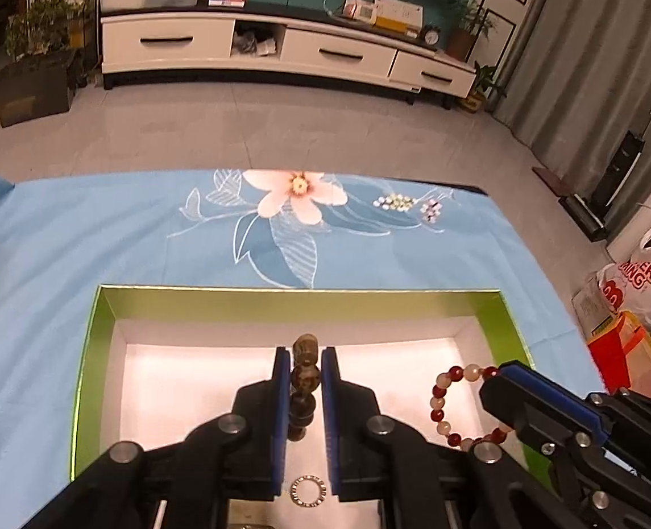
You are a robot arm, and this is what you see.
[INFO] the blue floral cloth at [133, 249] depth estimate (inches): 10
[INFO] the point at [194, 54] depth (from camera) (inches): 50
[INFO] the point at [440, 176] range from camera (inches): 57
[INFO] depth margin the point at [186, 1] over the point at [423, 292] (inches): 34
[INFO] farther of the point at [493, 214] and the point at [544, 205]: point at [544, 205]
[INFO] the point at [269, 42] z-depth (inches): 56
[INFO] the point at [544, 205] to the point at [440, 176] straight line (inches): 27
